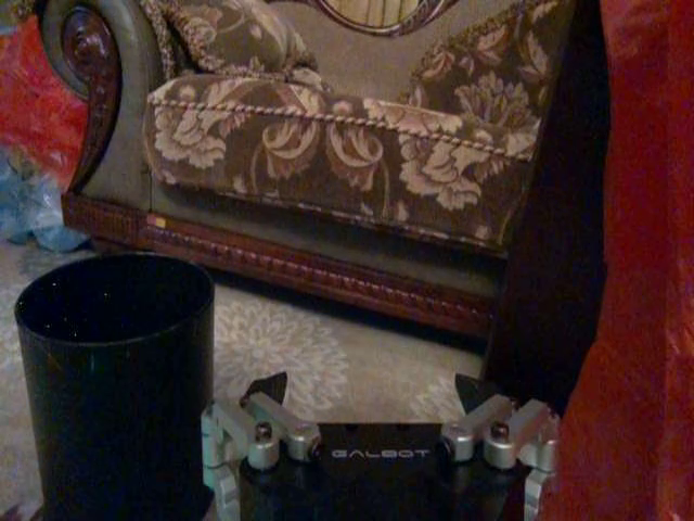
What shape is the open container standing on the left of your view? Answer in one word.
Cylindrical
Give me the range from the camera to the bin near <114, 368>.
381 millimetres
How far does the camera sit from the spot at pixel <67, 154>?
1045 millimetres
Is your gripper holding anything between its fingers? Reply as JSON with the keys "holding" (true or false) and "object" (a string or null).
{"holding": false, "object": null}
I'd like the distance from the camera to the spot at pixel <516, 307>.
519 millimetres
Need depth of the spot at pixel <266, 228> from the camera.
962 millimetres
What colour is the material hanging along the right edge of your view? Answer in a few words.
Deep red
